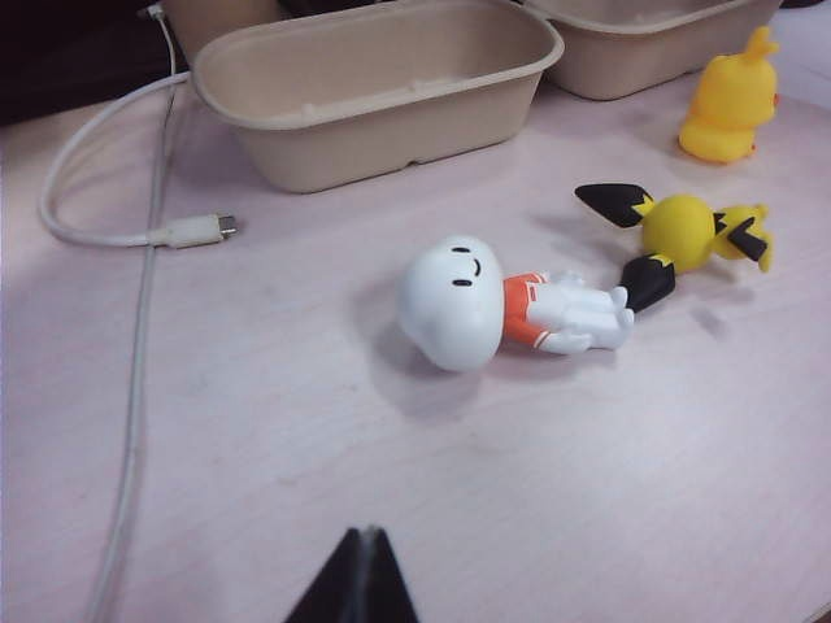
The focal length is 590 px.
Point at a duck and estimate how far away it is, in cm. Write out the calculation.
Location: (730, 97)
Edge pixels: (701, 79), (774, 110)
Size in pixels = √((774 − 701)² + (110 − 79)²) = 79 px
Physical size ≈ 3.8 cm
Distance from the camera = focal length × physical size / size in pixels = 590 × 3.8 / 79 = 28.4 cm
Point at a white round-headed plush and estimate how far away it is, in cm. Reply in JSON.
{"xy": [455, 303], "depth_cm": 19.7}
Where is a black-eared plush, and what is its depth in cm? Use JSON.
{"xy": [688, 230], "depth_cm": 23.5}
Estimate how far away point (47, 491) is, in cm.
19.2
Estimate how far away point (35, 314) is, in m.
0.25
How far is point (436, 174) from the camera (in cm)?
30.8
